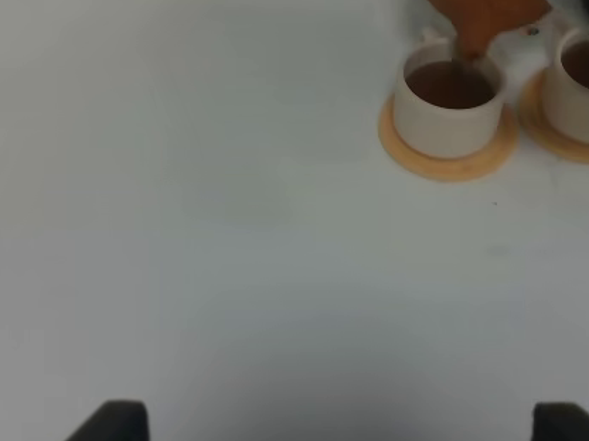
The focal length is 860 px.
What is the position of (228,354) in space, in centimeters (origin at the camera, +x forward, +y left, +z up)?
(38.1, 2.9, -5.9)

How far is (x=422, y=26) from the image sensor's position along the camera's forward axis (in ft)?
1.669

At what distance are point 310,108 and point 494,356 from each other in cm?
17.4

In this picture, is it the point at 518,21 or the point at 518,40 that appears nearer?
the point at 518,21

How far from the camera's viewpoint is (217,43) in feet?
1.651

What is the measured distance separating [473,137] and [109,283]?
0.190 metres

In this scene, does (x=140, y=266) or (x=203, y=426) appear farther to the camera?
(x=140, y=266)

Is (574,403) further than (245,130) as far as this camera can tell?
No

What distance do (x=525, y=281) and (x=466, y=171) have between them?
6.8cm

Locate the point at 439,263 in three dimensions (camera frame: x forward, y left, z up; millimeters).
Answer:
(408, -69, -21)

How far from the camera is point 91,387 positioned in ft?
1.225

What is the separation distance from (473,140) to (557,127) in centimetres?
5.4

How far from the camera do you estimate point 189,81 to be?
485mm

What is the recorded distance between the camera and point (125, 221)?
427 millimetres

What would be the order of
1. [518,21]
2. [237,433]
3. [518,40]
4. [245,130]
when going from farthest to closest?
[518,40]
[245,130]
[518,21]
[237,433]

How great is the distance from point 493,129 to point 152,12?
0.221 meters

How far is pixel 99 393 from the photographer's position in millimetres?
371

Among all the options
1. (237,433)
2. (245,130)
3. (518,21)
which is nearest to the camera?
(237,433)

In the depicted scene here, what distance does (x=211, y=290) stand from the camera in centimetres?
40.1

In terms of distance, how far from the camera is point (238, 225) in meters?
0.424

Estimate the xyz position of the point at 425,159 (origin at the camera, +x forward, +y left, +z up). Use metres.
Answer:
(0.439, -0.067, 0.032)

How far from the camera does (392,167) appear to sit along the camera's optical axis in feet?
1.459

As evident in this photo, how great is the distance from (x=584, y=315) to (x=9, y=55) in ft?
1.126
